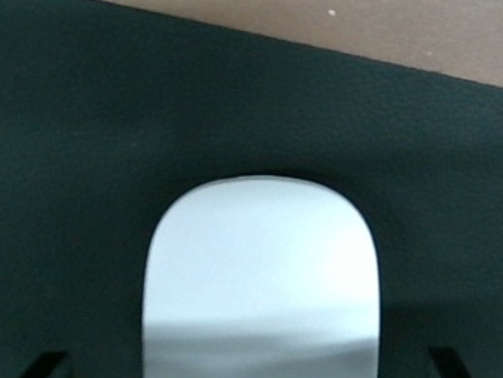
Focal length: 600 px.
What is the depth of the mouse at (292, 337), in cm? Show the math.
Actual size ≈ 5.9 cm
Edge pixels: (143, 337), (379, 337)
Size in the image = 379 - 143 = 236 px
Distance from the camera = focal length · actual size / size in the image = 600 · 5.9 / 236 = 15.0 cm
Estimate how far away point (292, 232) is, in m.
0.144
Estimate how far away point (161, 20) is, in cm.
14.5
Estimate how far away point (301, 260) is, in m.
0.143
